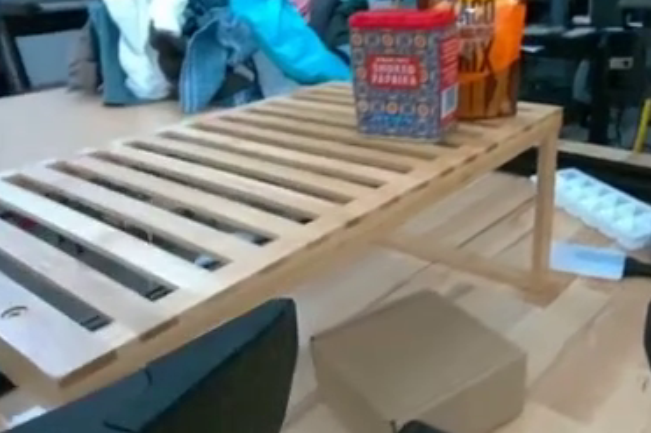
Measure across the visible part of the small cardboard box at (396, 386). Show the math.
Physical size: about 12.7 cm
Edges: (335, 413), (506, 340)
Size in the image = sqrt((506 - 335)^2 + (413 - 340)^2) = 186 px
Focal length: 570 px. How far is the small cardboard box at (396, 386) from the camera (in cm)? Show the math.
Distance from the camera = focal length * physical size / size in the image = 570 * 12.7 / 186 = 38.9 cm
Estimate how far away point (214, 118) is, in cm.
49.2
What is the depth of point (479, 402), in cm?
36.8
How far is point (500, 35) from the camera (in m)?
0.43
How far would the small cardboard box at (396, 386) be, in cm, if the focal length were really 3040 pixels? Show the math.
Distance from the camera = focal length * physical size / size in the image = 3040 * 12.7 / 186 = 207.6 cm
